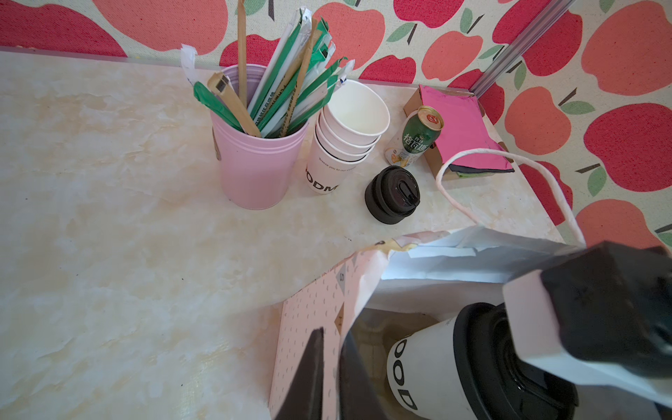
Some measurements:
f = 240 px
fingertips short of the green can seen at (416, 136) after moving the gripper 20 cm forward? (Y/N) Y.
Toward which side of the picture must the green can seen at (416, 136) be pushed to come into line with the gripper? Left.
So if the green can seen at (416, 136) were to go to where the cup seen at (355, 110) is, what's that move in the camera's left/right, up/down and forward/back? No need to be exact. 12 cm left, 1 cm up and 9 cm back.
